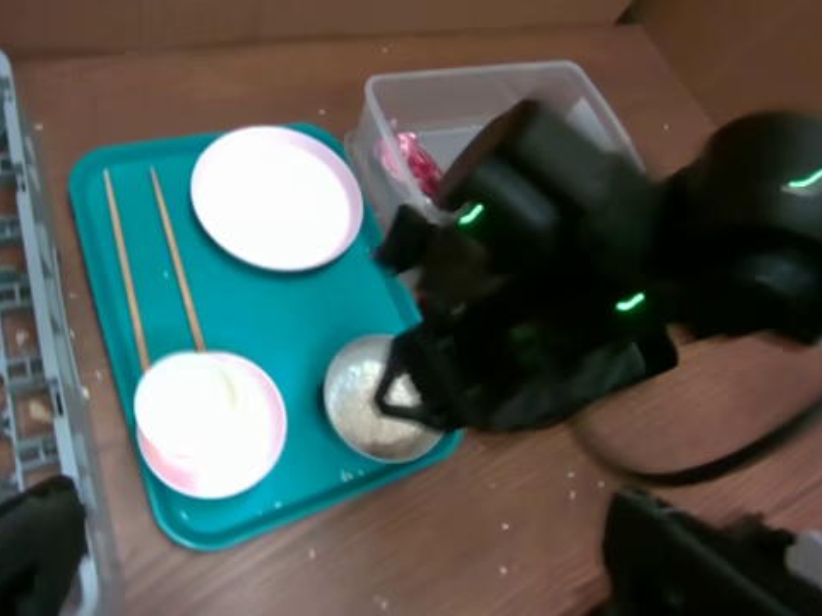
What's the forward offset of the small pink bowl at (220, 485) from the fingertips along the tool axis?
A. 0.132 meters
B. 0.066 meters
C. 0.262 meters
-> C
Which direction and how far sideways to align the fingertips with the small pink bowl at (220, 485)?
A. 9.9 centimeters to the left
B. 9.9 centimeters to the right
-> A
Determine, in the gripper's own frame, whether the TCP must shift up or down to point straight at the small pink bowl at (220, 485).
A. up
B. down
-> B
